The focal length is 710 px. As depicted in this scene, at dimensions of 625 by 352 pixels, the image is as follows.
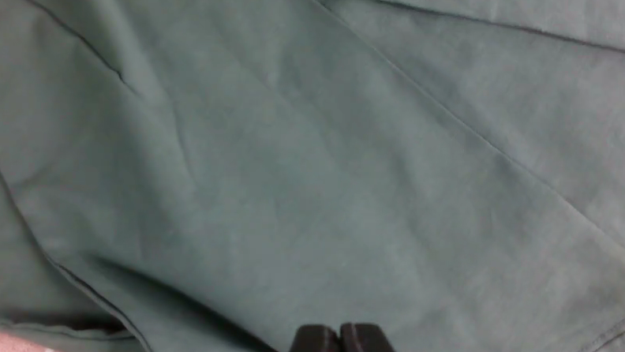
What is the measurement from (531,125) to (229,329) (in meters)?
0.167

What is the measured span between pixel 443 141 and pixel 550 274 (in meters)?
0.077

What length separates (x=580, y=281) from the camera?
322 mm

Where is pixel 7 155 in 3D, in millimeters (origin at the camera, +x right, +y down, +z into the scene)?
(-136, -9, 322)

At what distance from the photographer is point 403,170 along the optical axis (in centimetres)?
32.9

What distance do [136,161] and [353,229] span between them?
10.1 centimetres

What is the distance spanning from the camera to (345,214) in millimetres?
323

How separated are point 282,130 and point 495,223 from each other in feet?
0.348

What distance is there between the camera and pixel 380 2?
344 mm

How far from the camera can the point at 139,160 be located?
31.8cm

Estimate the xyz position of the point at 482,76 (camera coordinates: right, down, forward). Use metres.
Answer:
(0.080, -0.047, 0.339)

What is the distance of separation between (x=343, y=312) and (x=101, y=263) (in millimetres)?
107

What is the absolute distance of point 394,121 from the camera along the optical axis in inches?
13.10

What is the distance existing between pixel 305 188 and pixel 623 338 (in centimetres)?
15.7

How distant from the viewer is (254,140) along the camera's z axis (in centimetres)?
32.7

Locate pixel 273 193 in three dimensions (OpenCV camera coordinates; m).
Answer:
(-0.018, 0.008, 0.322)

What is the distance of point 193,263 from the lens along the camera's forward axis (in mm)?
309

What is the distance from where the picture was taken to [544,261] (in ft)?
1.059
